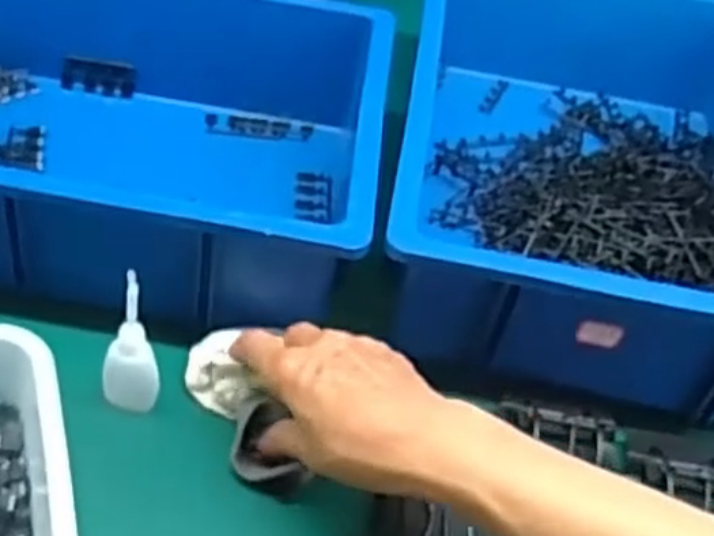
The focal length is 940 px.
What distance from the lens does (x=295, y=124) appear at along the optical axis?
33.41 inches

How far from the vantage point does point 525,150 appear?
865 mm

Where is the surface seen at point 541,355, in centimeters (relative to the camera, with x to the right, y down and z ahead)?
(12.1, 6.0, 64.1)

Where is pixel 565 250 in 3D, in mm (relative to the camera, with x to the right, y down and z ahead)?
(151, -10, 722)

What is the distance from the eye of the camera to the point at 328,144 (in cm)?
83.3

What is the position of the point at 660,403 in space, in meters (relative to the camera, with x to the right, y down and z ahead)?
(0.200, 0.092, 0.650)

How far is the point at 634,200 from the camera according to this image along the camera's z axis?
2.494ft

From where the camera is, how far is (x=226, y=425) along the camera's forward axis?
0.588m

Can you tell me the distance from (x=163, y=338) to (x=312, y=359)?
15.4 centimetres

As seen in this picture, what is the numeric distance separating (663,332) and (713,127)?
393mm

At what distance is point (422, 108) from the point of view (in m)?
0.705

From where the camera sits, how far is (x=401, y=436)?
455mm

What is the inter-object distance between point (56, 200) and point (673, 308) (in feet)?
1.272

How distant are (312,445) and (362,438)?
4.8 centimetres

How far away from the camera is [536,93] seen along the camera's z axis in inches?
37.14

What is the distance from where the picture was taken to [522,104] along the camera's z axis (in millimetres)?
927
